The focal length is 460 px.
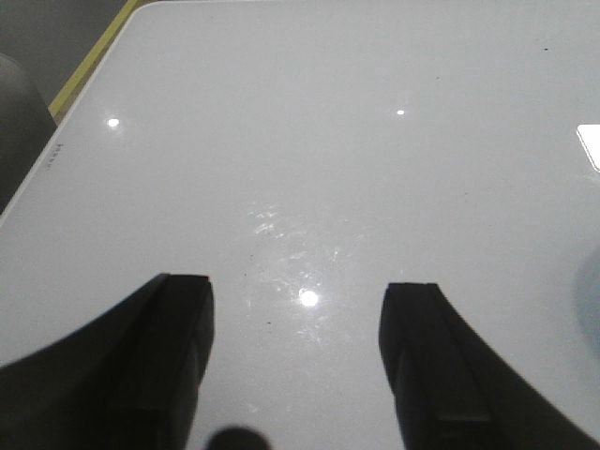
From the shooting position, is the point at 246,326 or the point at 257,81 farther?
the point at 257,81

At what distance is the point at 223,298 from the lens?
39.3cm

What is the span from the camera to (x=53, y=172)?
1.686 feet

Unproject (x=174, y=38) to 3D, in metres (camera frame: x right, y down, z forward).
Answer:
(-0.192, -0.251, 0.703)

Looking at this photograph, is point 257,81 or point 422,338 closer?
point 422,338

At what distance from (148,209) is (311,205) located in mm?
166

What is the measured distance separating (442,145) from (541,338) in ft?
0.748

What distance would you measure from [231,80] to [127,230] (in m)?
0.267

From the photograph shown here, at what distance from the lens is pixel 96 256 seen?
0.432 meters

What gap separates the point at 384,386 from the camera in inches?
13.25

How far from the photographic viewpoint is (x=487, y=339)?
0.356m

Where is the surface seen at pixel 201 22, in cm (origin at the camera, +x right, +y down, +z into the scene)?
(-15.8, -28.7, 73.4)

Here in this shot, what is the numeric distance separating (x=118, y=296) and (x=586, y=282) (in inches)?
15.53

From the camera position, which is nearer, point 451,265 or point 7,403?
point 7,403

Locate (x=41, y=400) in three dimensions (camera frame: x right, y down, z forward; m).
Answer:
(-0.036, 0.028, 0.065)

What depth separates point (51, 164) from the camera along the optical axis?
1.716 feet

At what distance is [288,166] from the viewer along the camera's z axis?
499 mm

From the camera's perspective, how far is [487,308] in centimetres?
37.3

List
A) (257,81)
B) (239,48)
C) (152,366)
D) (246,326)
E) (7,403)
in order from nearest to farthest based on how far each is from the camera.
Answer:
(7,403) → (152,366) → (246,326) → (257,81) → (239,48)

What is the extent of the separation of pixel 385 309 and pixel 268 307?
28.5 cm

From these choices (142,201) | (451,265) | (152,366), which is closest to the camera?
(152,366)

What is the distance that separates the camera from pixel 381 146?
1.681 feet

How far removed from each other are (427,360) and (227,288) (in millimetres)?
329
